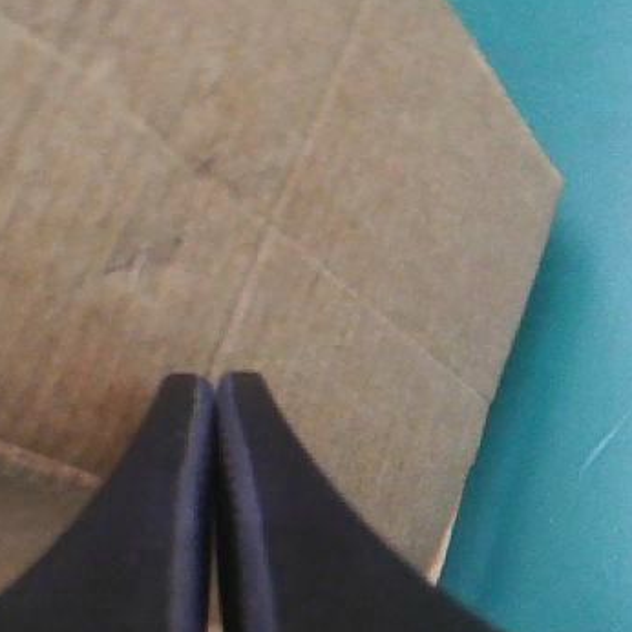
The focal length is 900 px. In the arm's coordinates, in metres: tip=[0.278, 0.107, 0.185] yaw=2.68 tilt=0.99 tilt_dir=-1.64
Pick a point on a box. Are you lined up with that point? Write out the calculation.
Box: at (72, 170)
Going straight down, the gripper lands at: (452, 560)
Gap right in the picture ≈ -0.001 m
Gap up in the picture ≈ 0.025 m
Picture right, in the arm's axes = (cos(yaw), sin(yaw)) = (cos(2.68), sin(2.68)) = (-0.895, 0.445)
Picture up, in the arm's axes = (-sin(yaw), cos(yaw)) = (-0.445, -0.895)
Move = gap right × picture right + gap up × picture up = -0.001 × (-0.895, 0.445) + 0.025 × (-0.445, -0.895) = (-0.010, -0.023) m
Goal = tip + move = (0.278, 0.107) + (-0.010, -0.023) = (0.268, 0.084) m
Distance to move = √((-0.010)² + (-0.023)²) = 0.025 m
Lined up (within 0.02 m)? 0.025 ≥ 0.02, so no
